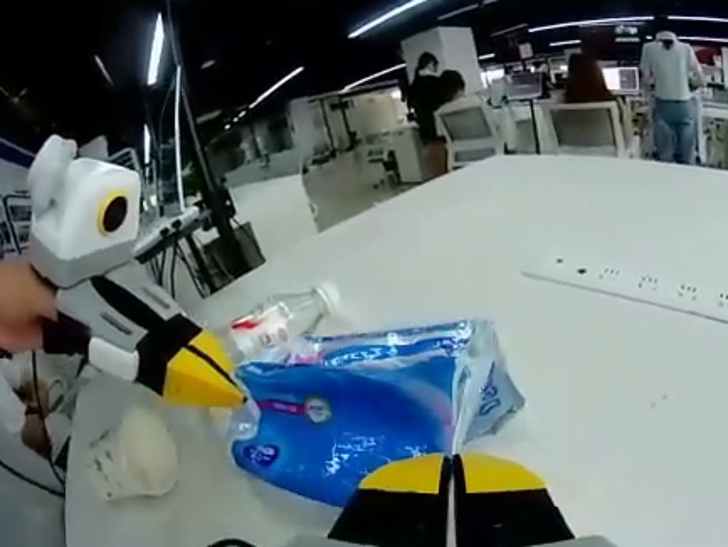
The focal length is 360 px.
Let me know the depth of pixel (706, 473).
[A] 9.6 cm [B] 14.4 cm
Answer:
A
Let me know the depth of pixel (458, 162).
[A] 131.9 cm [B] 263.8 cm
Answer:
B
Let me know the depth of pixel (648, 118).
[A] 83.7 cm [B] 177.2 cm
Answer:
B
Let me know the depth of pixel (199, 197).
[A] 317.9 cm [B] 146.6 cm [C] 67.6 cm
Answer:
C
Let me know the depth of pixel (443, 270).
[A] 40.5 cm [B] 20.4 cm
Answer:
A
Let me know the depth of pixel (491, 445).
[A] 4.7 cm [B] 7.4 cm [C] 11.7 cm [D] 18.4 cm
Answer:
D
